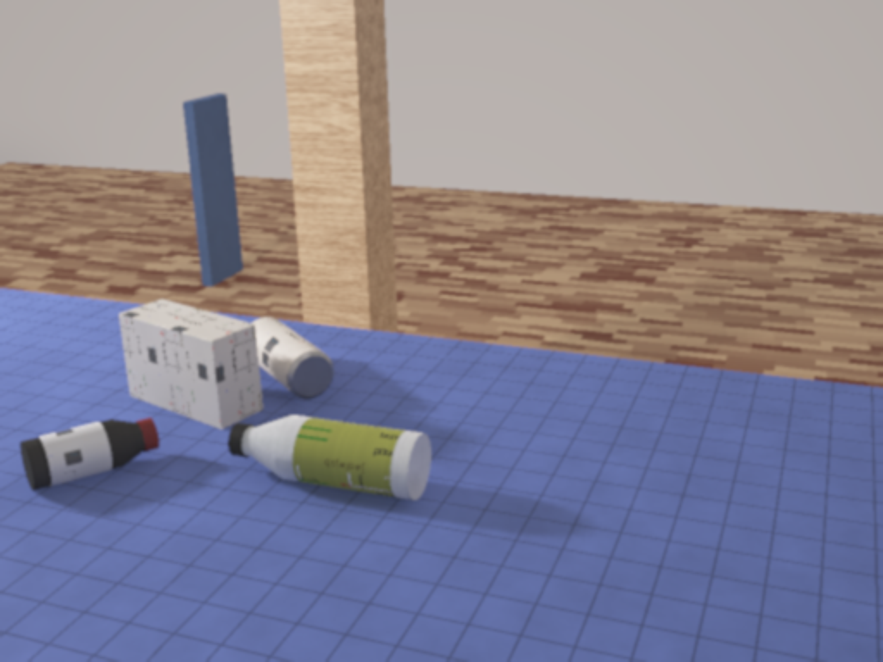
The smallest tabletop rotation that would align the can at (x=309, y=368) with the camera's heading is 31 degrees.
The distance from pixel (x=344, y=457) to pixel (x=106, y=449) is 22.3cm.
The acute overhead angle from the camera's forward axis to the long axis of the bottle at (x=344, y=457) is 70 degrees.
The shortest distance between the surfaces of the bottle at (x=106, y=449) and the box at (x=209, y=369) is 6.5cm.
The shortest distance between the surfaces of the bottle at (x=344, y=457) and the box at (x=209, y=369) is 7.5cm.
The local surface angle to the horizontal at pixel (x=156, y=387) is 90 degrees.
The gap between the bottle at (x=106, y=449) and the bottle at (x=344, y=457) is 7.6cm.
